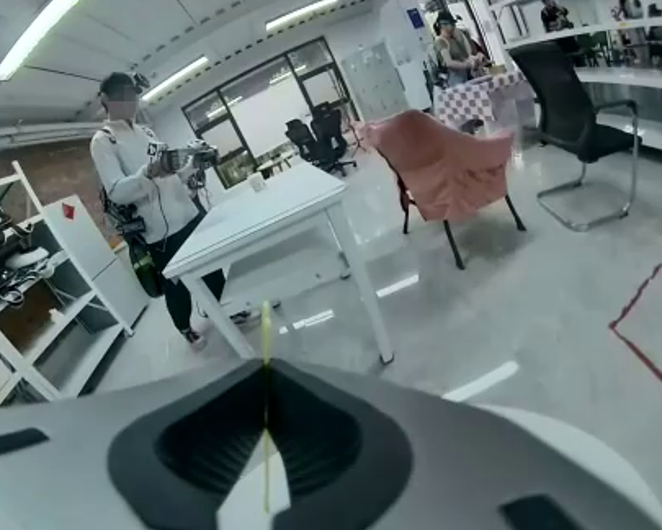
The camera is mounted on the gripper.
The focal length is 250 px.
quick check: pixel 371,62 or pixel 187,62 closer to cam?
Answer: Pixel 187,62
Estimate the camera's range to pixel 188,64.
Answer: About 7.4 feet
Please compare pixel 371,107 and pixel 250,233 and say which is nearer to the camera.
Answer: Pixel 250,233
Find the distance between pixel 100,221 and the camera.
Answer: About 7.5 feet
depth from camera for pixel 290,311
Answer: About 4.8 feet
Based on this photo, what's the distance between pixel 371,62 and pixel 187,62?
Answer: About 10.5 feet
